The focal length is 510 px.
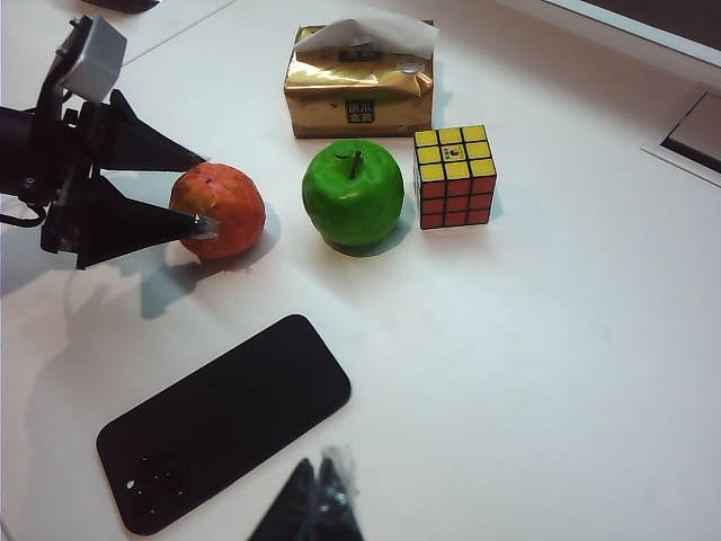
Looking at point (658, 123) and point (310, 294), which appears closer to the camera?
point (310, 294)

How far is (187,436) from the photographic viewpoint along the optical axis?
0.342 meters

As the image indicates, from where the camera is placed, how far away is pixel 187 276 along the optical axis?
16.71 inches

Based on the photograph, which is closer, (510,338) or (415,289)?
(510,338)

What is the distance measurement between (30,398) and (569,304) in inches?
15.85

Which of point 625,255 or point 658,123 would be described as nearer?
point 625,255

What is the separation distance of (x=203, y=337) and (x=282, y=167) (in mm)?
181

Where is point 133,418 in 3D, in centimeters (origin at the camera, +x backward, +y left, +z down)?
(-35.3, 16.0, 10.3)

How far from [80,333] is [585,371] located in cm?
37.8

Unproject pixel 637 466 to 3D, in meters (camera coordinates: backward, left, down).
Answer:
(-0.319, -0.167, 0.122)

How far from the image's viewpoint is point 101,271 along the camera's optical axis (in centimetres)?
43.5

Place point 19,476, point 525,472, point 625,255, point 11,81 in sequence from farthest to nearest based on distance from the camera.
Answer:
point 11,81
point 625,255
point 19,476
point 525,472

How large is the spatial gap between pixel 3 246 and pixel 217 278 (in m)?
0.208

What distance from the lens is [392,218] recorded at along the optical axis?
0.398 m

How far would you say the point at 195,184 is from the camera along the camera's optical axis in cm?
38.3

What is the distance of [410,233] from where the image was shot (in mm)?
431

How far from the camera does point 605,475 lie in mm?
317

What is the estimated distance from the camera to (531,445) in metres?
0.330

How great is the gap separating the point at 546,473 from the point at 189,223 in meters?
0.291

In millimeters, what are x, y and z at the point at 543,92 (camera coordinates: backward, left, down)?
(-514, -176, -175)

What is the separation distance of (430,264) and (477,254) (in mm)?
39

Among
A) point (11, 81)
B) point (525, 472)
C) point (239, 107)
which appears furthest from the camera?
point (11, 81)

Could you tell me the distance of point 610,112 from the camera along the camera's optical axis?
1.609 ft
